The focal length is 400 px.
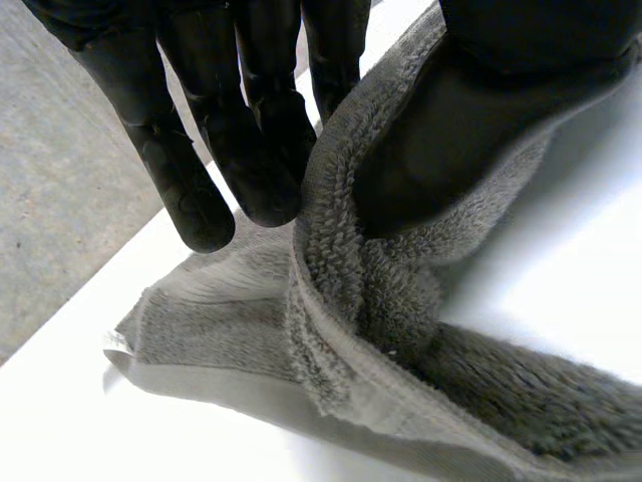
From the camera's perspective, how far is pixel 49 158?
55.8 centimetres

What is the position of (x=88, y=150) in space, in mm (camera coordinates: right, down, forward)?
(-351, -142, 588)

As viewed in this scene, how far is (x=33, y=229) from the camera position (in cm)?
55.3

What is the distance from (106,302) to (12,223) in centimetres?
18.7

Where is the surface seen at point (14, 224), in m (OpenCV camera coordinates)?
(-0.425, -0.028, 0.540)

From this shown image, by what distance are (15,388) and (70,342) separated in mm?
71

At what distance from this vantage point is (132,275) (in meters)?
0.521

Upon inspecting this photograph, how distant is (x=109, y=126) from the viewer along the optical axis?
0.603 meters

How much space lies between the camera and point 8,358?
0.545 metres

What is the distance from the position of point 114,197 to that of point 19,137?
0.141m

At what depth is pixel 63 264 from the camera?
1.900 ft

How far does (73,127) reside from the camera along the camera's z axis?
1.880ft

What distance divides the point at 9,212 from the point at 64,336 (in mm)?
199

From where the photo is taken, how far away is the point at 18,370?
484 millimetres

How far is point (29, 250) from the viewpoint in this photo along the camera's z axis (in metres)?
0.552

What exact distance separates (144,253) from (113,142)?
0.193 metres

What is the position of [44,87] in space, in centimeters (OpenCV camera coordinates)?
(-39.0, -22.0, 54.8)
